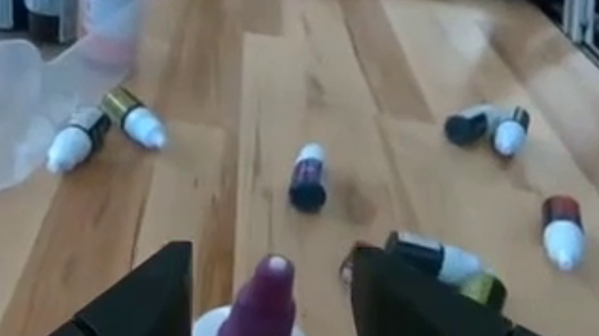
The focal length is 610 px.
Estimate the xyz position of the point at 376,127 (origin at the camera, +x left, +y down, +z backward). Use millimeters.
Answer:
(-51, -28, -427)

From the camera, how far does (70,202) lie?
29.9cm

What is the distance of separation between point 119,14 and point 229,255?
182 mm

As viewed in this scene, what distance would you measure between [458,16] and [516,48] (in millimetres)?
78

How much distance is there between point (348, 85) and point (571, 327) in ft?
0.77

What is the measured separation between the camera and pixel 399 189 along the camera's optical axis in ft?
1.22

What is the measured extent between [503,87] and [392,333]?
1.542 ft

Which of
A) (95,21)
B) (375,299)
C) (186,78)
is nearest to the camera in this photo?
(375,299)

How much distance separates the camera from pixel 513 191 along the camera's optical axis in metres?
0.40

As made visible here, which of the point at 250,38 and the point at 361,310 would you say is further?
the point at 250,38

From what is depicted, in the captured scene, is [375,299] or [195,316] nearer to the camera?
[375,299]

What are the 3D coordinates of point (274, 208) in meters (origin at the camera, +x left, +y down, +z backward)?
(0.014, 0.022, -0.331)

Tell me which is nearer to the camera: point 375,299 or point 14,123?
point 375,299

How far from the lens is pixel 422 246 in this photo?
0.30m

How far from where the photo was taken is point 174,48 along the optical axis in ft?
1.52

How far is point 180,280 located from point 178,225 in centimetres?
22.2

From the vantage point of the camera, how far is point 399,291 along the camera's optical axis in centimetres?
8.9

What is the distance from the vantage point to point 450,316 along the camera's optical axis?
8.1 cm

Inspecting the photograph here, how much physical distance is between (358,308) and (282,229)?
8.42 inches

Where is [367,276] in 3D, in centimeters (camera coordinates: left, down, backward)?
(-1.0, 1.7, -10.0)

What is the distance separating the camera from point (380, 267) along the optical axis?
97 mm

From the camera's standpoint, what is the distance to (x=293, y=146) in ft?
1.26

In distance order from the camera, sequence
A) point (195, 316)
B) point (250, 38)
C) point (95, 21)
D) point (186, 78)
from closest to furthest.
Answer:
point (195, 316) → point (95, 21) → point (186, 78) → point (250, 38)
